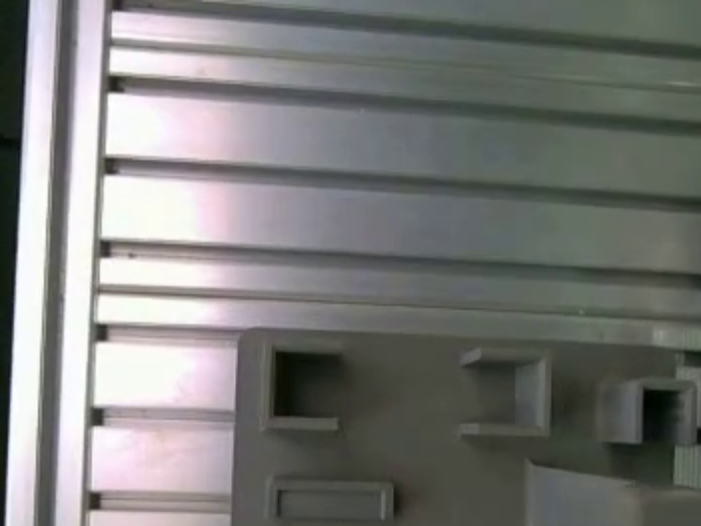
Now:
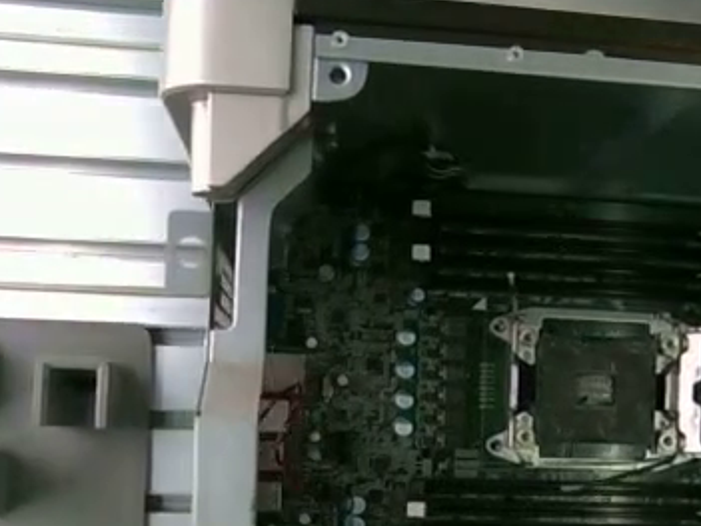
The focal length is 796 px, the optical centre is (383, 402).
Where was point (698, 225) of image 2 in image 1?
out of view
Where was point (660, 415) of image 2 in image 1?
out of view
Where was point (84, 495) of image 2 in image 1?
hidden
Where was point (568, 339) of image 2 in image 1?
out of view
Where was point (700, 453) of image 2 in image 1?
out of view
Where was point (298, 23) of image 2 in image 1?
out of view
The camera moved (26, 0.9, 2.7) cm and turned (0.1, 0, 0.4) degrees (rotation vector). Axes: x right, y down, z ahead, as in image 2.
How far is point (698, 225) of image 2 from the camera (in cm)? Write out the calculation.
Same point in image 1: out of view, so can't triangulate
Estimated depth: about 38.1 cm
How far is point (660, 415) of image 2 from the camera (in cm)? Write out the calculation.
Same point in image 1: out of view, so can't triangulate
Estimated depth: about 38.0 cm
